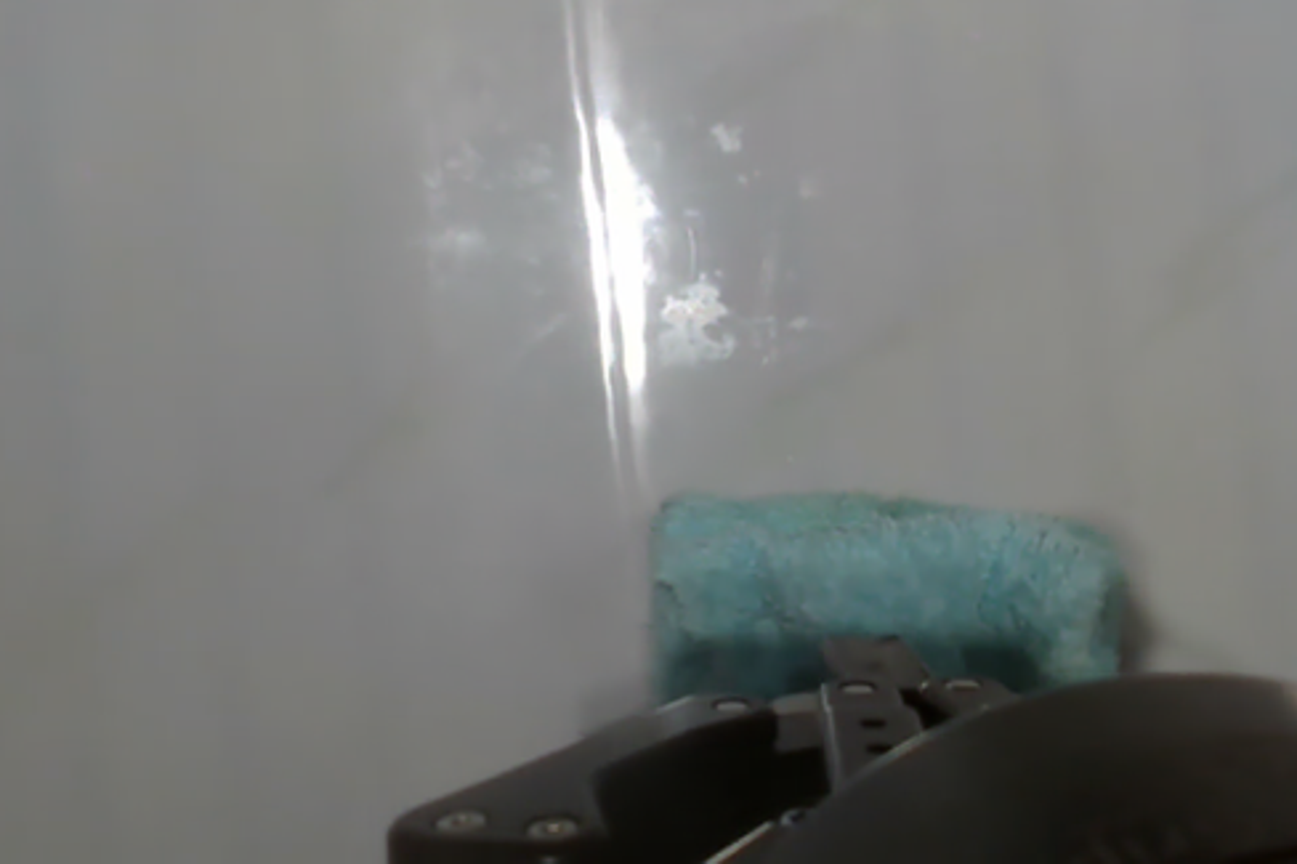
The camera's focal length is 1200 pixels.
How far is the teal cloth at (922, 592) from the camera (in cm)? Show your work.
Actual size ~ 12.9 cm
Edges: (654, 598), (1124, 588)
Size in pixels = sqrt((1124 - 654)**2 + (598 - 588)**2) = 470 px
Distance = focal length * actual size / size in pixels = 1200 * 12.9 / 470 = 32.9 cm
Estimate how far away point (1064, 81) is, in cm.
37.3
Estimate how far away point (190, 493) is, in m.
0.366
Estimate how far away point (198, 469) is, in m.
0.367
